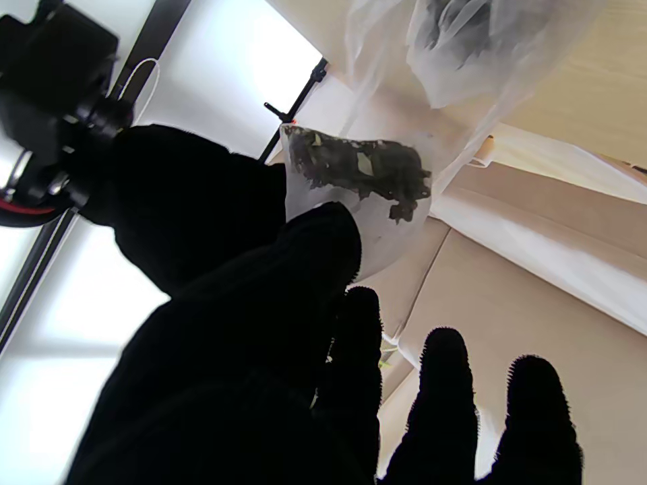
camera to pixel <637, 164> distance pls
Reply in plain English.
Answer: Roughly 42.2cm from the viewpoint.
Estimate depth: pixel <595, 241>. Reply in plain English.
Answer: 48.7cm.
For this image, determine the depth of pixel <185, 56>. Reply in plain English.
Answer: Somewhere near 84.0cm.
what is distance of pixel <74, 246> to the camera
Reply in plain English.
Answer: Pixel <74, 246> sits about 97.0cm away.
how far away is pixel <595, 241> from pixel <520, 209>
Reply in plain English.
Answer: roughly 9.7cm
